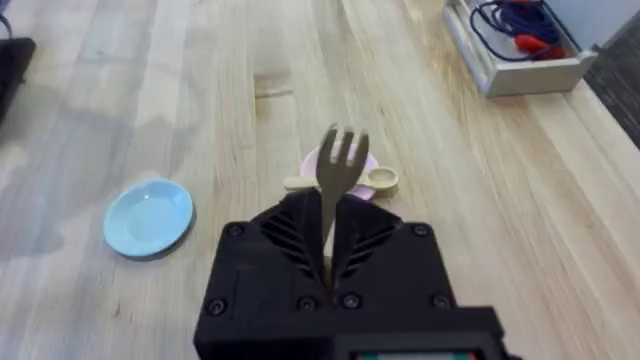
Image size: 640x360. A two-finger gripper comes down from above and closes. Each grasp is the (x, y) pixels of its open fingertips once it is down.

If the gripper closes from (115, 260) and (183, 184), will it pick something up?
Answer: Yes

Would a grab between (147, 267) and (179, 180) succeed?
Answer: Yes

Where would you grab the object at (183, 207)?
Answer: [[108, 252], [192, 190]]

